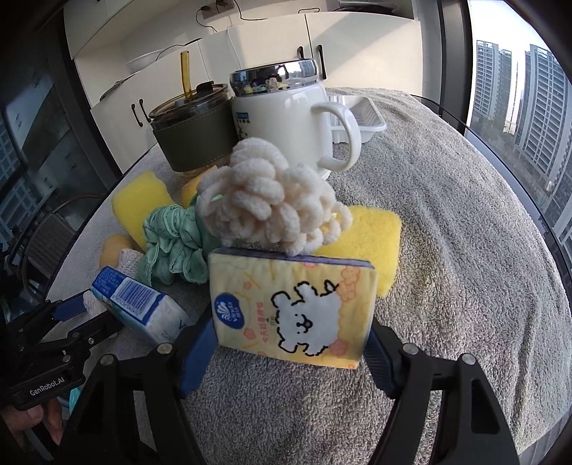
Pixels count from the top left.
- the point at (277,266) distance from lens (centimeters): 9
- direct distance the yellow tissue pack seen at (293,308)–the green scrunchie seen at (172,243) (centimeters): 9
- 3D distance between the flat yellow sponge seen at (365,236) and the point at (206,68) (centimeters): 84
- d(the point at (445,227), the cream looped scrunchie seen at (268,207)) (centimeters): 16
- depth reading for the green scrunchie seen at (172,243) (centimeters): 13
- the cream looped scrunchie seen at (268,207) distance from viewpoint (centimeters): 7
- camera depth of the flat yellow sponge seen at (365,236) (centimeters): 12
